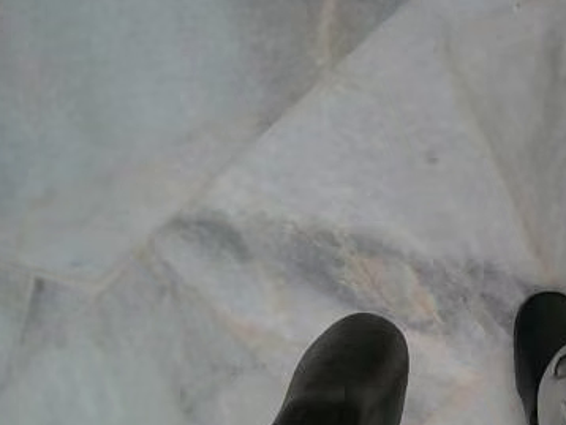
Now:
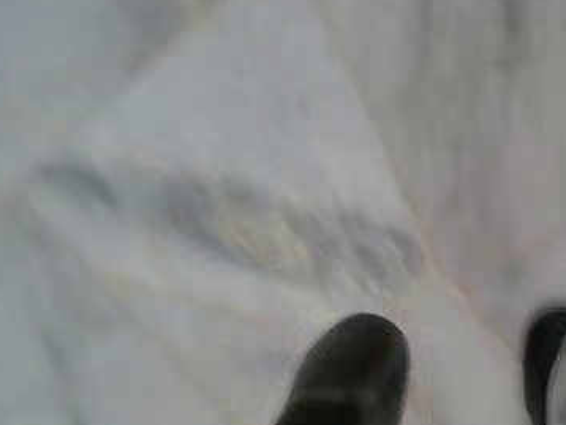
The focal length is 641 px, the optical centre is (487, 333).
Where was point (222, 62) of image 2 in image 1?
[352, 116]
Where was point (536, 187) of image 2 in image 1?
out of view
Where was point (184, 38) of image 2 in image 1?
[315, 94]
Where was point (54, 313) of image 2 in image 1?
[185, 363]
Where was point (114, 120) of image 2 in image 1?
[246, 174]
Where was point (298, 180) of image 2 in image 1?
[427, 232]
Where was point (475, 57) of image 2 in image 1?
out of view
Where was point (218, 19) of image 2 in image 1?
[349, 75]
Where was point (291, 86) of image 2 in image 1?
[421, 139]
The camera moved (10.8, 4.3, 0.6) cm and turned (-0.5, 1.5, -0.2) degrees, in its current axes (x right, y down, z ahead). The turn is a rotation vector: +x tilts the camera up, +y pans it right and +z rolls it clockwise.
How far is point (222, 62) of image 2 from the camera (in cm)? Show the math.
Same point in image 1: (352, 116)
Lens distortion: small
Without the rotation = (352, 116) rotated by (0.5, -1.5, 0.2) degrees = (335, 108)
Disparity in x = 335 - 222 = 113 px
Pixels from centre = 335 - 487 = -152 px
Depth = (focal length * move right - pixels from centre * move ahead) / disparity = (641 * 10.8 - (-152) * 0.6) / 113 = (6922.8 - (-91.2)) / 113 = 7014 / 113 = 62.1 cm
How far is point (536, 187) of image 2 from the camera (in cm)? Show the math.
Same point in image 1: out of view, so can't triangulate
Estimated depth ~ 60.7 cm
